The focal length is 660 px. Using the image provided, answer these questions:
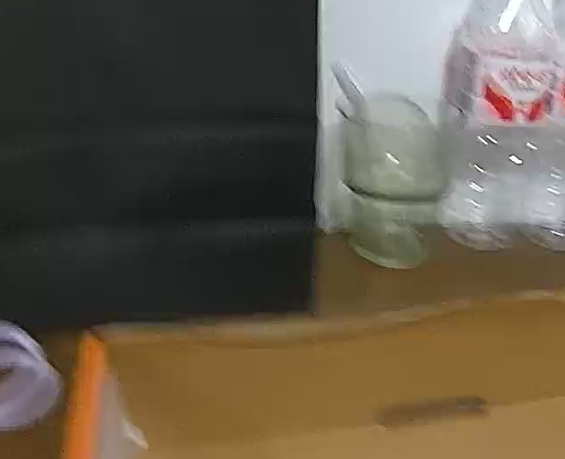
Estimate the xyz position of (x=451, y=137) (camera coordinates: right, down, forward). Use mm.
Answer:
(120, -68, 462)

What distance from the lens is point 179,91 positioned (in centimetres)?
35.4

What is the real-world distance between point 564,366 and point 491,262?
154 mm

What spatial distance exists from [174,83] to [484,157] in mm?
227

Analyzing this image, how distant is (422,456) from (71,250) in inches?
9.29

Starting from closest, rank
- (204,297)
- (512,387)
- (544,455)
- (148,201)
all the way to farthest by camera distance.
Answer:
1. (544,455)
2. (512,387)
3. (148,201)
4. (204,297)

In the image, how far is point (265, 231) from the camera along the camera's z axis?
396mm

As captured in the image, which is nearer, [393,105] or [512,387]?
[512,387]

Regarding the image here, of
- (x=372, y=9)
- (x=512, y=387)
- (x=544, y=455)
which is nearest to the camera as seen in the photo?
(x=544, y=455)

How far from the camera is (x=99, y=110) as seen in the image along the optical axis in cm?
35.4

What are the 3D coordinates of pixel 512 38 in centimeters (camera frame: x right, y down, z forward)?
(15.3, -13.6, 42.0)

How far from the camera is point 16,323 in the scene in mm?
398

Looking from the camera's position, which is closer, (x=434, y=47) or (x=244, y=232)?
(x=244, y=232)

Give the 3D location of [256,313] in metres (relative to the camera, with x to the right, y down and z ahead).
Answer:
(-0.017, 0.054, 0.422)

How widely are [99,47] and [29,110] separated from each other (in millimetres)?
53

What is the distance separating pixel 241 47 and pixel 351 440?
0.700 ft

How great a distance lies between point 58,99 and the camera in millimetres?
349

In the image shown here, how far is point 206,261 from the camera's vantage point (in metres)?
0.401

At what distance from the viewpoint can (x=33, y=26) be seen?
33.0 cm

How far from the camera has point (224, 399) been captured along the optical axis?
30.9 centimetres

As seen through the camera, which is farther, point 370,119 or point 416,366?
point 370,119

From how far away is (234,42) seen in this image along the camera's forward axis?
34.3cm

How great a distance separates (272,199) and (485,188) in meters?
0.175
